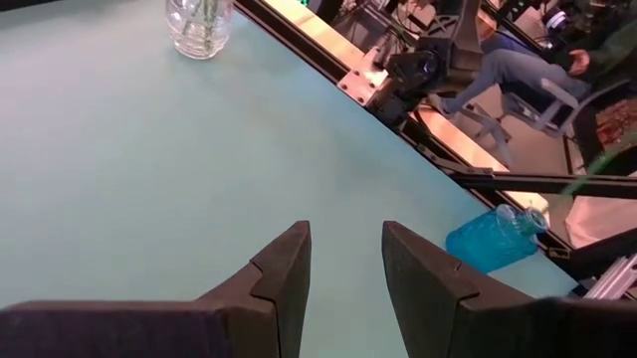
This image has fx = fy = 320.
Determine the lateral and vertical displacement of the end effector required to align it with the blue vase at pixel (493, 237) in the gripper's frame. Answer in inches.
right by 7.4; down by 5.1
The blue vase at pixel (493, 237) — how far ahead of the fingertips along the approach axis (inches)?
9.0
